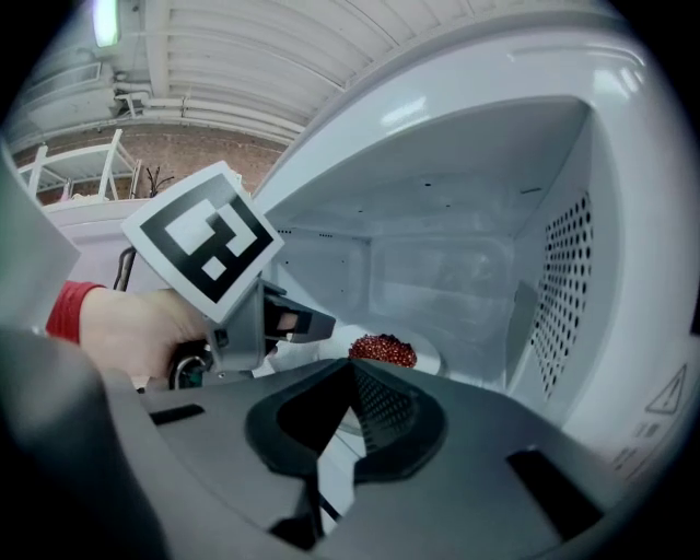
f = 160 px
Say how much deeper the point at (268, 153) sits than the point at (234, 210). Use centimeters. 156.7cm
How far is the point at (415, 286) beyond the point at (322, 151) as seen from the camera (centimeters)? 22.5cm
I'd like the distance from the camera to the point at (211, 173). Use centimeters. 6.1cm
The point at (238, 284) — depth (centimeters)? 7.4cm
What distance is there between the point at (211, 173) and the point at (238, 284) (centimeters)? 6.0cm
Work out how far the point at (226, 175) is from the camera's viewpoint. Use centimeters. 6.8cm
